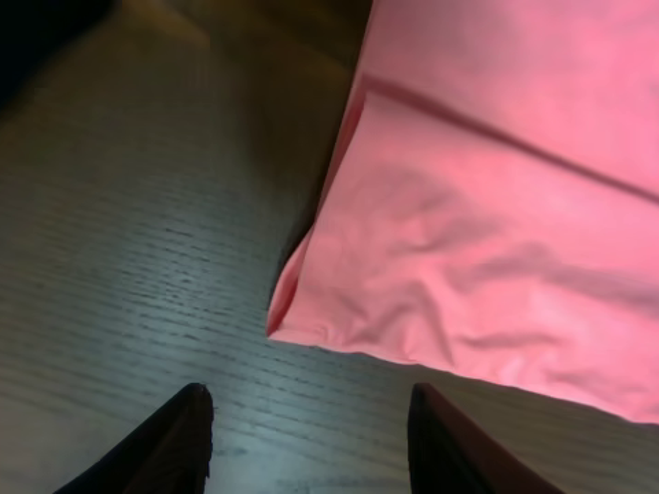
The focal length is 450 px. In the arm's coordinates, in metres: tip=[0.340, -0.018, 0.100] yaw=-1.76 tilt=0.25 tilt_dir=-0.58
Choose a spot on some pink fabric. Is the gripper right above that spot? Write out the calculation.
Pink fabric: at (512, 260)
Where the gripper would land: (276, 268)
Offset right in the picture: about 0.107 m
Offset up in the picture: about 0.004 m
Picture right, in the arm's axes = (cos(yaw), sin(yaw)) = (cos(-1.76), sin(-1.76)) = (-0.188, -0.982)
Picture up, in the arm's axes = (-sin(yaw), cos(yaw)) = (0.982, -0.188)
Move = offset right * picture right + offset up * picture up = 0.107 * (-0.188, -0.982) + 0.004 * (0.982, -0.188) = (-0.016, -0.106) m
Goal = tip + move = (0.340, -0.018) + (-0.016, -0.106) = (0.324, -0.124) m
Length of the move = sqrt((-0.016)^2 + (-0.106)^2) = 0.107 m
Lined up (within 0.02 m)? 0.107 >= 0.02, so no
